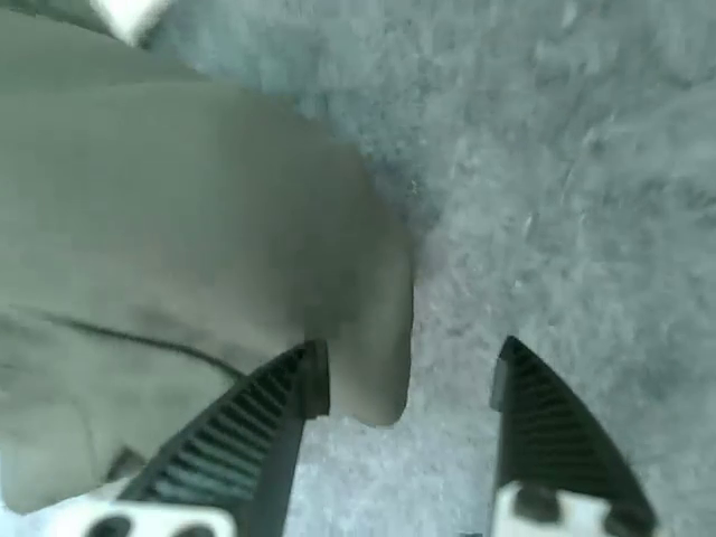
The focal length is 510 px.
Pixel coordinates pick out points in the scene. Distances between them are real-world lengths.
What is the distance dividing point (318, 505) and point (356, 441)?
4.8 centimetres

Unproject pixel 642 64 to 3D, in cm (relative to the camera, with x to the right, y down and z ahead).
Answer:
(10.1, -6.8, 17.5)

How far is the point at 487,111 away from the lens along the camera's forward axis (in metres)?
0.182

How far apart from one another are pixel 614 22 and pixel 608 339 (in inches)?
4.95

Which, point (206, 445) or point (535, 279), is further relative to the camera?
point (535, 279)

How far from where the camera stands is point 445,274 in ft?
0.682

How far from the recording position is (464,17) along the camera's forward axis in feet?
0.554

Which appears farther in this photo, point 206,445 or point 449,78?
point 449,78

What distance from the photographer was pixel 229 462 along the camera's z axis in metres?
0.089

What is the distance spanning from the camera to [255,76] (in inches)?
6.97

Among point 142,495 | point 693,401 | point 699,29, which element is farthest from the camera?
point 693,401

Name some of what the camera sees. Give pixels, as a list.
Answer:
- grey shirt (167,225)

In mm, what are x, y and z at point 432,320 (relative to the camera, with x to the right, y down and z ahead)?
(36, 24, 215)

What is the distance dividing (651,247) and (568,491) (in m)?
0.158

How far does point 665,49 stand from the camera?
173 millimetres

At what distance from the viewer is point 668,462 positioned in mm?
254

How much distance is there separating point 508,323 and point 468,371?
0.090ft

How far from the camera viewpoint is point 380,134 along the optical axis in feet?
0.607
